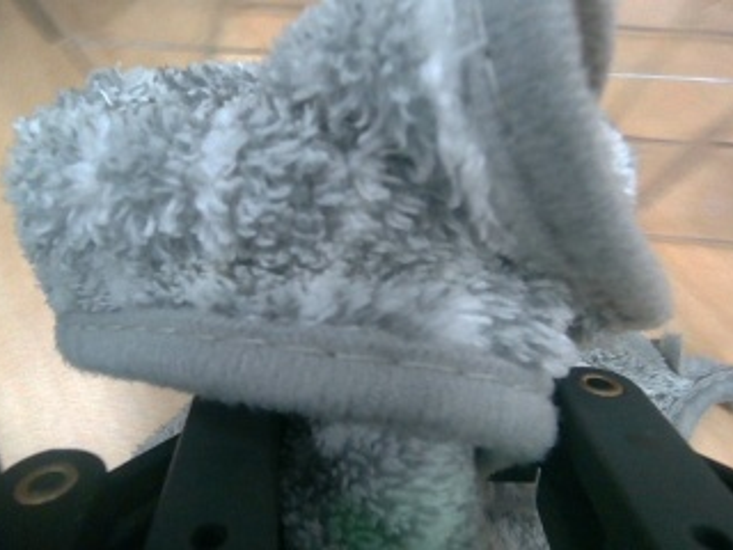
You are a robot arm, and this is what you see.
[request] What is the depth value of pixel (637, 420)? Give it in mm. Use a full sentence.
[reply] From where the picture was taken, pixel (637, 420) is about 67 millimeters away.
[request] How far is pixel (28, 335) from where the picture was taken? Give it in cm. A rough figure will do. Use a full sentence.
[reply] The distance from the camera to pixel (28, 335) is 17 centimeters.
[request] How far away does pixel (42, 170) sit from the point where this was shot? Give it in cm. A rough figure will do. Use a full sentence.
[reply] Seen from the camera, pixel (42, 170) lies at a depth of 7 centimeters.
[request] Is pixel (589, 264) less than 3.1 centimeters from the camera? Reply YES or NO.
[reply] NO
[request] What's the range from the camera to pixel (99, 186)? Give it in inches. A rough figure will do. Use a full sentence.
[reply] The distance from the camera to pixel (99, 186) is 3 inches.
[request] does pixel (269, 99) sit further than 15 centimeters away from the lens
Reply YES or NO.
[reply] NO
